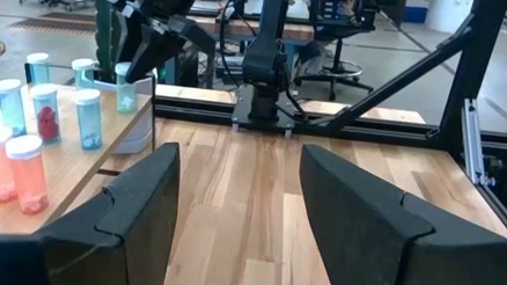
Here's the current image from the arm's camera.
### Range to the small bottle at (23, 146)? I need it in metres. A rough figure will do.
Around 0.29 metres.

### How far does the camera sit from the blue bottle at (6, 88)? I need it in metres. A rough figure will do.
Around 0.40 metres.

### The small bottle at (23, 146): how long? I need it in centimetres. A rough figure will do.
Around 6 centimetres.

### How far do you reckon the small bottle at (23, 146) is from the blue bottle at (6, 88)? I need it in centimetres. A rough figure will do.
Around 14 centimetres.

